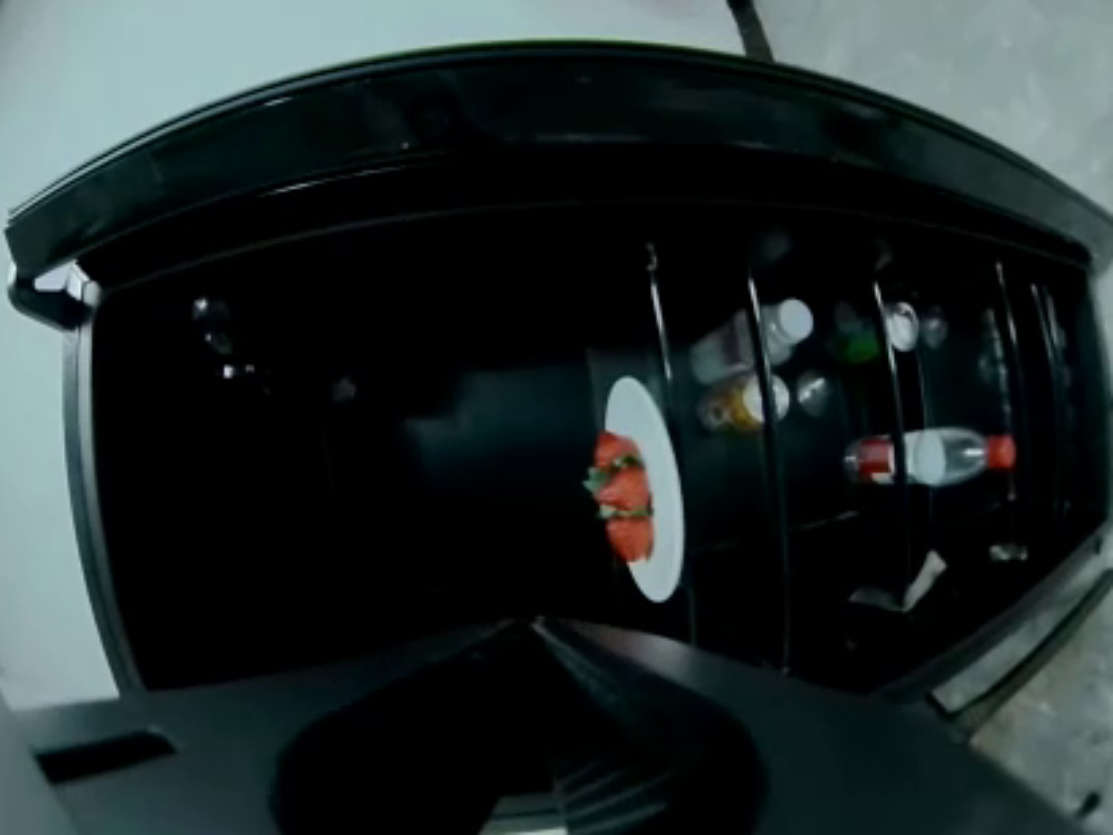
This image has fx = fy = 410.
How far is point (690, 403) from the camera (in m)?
0.509
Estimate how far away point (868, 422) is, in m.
0.498
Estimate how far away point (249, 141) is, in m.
0.140
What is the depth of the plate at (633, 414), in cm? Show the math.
Real size ~ 15.3 cm
Edge pixels: (630, 380), (667, 599)
Apparent size = sqrt((667 - 630)**2 + (599 - 380)**2) = 222 px
Depth = focal length * real size / apparent size = 410 * 15.3 / 222 = 28.3 cm
